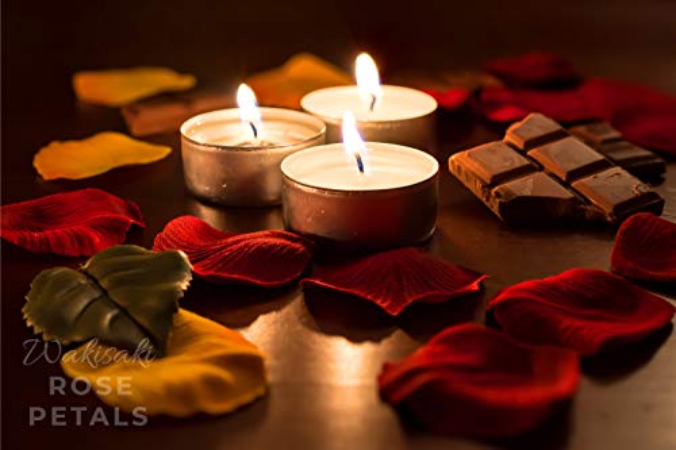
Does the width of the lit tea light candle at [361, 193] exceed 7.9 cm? Nope.
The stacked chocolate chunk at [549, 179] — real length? Around 5.7 cm.
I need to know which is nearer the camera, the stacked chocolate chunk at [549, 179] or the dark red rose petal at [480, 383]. The dark red rose petal.
